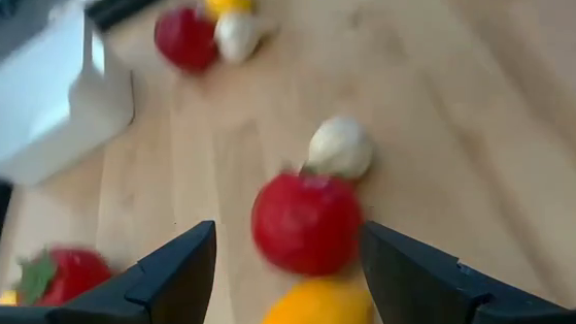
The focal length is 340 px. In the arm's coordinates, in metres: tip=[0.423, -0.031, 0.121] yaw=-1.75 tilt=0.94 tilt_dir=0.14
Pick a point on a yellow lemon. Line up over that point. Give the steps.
Yellow lemon: pixel (316, 323)
Where the gripper would land: (347, 293)
Offset right in the picture ≈ -0.015 m
Offset up in the picture ≈ -0.016 m
Picture right, in the arm's axes = (cos(yaw), sin(yaw)) = (cos(-1.75), sin(-1.75)) = (-0.178, -0.984)
Picture up, in the arm's axes = (-sin(yaw), cos(yaw)) = (0.984, -0.178)
Move = offset right × picture right + offset up × picture up = -0.015 × (-0.178, -0.984) + (-0.016) × (0.984, -0.178) = (-0.013, 0.018) m
New position = tip + move = (0.423, -0.031) + (-0.013, 0.018) = (0.410, -0.013) m
Length of the move = √((-0.013)² + 0.018²) = 0.022 m
Lined up before moving (within 0.02 m)? 0.022 ≥ 0.02, so no
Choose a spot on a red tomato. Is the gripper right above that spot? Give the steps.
Red tomato: pixel (307, 209)
Where the gripper would land: (347, 293)
Offset right in the picture ≈ -0.011 m
Offset up in the picture ≈ 0.040 m
Picture right, in the arm's axes = (cos(yaw), sin(yaw)) = (cos(-1.75), sin(-1.75)) = (-0.178, -0.984)
Picture up, in the arm's axes = (-sin(yaw), cos(yaw)) = (0.984, -0.178)
Move = offset right × picture right + offset up × picture up = -0.011 × (-0.178, -0.984) + 0.040 × (0.984, -0.178) = (0.041, 0.004) m
New position = tip + move = (0.423, -0.031) + (0.041, 0.004) = (0.464, -0.027) m
Length of the move = √(0.041² + 0.004²) = 0.041 m
Lined up (within 0.02 m)? 0.041 ≥ 0.02, so no
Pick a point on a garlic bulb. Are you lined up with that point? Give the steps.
Garlic bulb: pixel (339, 146)
Where the gripper would land: (347, 293)
Offset right in the picture ≈ 0.008 m (measured parallel to the ground, though from here the point appears left of the landing spot)
Offset up in the picture ≈ 0.090 m
Picture right, in the arm's axes = (cos(yaw), sin(yaw)) = (cos(-1.75), sin(-1.75)) = (-0.178, -0.984)
Picture up, in the arm's axes = (-sin(yaw), cos(yaw)) = (0.984, -0.178)
Move = offset right × picture right + offset up × picture up = 0.008 × (-0.178, -0.984) + 0.090 × (0.984, -0.178) = (0.087, -0.024) m
New position = tip + move = (0.423, -0.031) + (0.087, -0.024) = (0.510, -0.055) m
Length of the move = √(0.087² + (-0.024)²) = 0.090 m
Lined up (within 0.02 m)? 0.090 ≥ 0.02, so no
